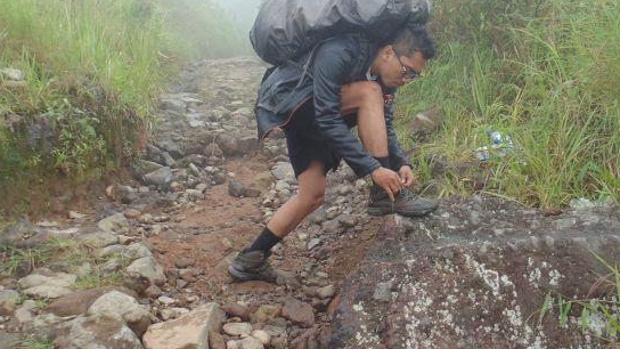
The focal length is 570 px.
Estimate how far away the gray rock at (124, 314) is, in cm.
215.6
